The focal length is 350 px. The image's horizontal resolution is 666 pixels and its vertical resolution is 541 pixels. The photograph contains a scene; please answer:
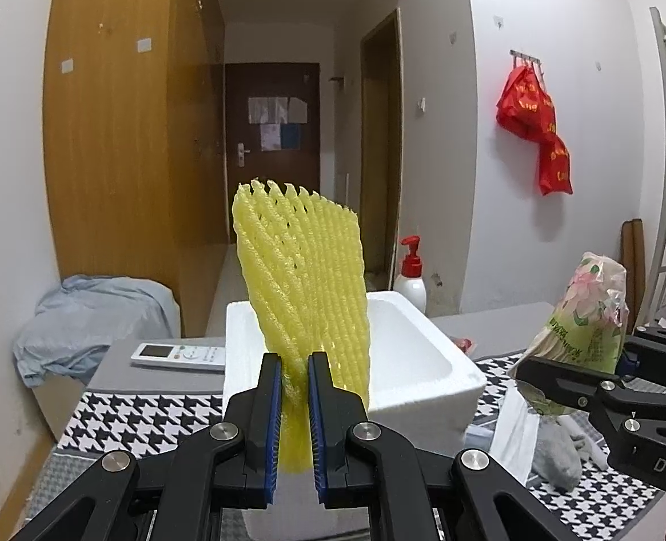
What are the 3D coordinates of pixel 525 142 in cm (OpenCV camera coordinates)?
(91.1, -58.4, 138.5)

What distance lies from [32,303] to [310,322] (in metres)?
1.455

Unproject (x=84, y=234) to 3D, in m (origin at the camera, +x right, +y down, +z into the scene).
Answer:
(-1.043, -0.158, 1.216)

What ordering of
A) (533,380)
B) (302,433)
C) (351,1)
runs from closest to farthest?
1. (302,433)
2. (533,380)
3. (351,1)

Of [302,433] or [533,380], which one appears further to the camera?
[533,380]

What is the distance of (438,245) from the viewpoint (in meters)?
1.772

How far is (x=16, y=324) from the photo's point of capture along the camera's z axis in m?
0.880

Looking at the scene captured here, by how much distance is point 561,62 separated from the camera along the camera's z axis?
1291 mm

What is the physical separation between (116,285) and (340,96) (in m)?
3.005

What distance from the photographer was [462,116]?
142.0cm

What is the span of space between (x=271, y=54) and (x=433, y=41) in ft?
8.016

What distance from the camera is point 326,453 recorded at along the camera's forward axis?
0.074 meters

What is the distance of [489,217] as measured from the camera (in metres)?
1.466

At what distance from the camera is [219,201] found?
3.044 metres

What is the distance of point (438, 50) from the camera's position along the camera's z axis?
1490 mm

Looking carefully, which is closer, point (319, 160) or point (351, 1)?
point (351, 1)

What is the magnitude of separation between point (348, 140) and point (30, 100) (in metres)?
2.737
